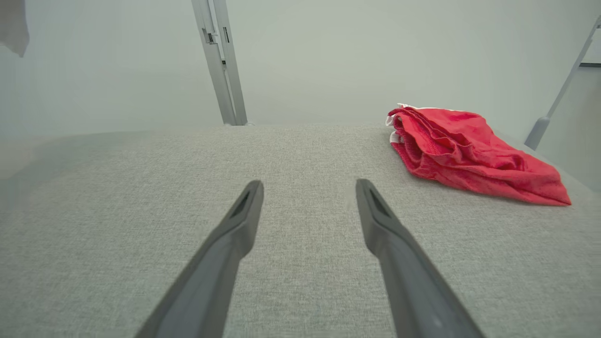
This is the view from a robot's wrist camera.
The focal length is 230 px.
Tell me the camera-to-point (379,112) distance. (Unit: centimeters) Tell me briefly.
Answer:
It's about 70.0 cm away.
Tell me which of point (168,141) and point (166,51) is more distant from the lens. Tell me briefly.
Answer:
Farther: point (166,51)
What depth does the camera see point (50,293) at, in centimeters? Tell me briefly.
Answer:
Depth: 16.8 cm.
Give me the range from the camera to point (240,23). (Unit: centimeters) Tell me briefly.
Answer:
That's 57.5 cm.
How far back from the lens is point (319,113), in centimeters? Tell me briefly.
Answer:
That's 70.4 cm.
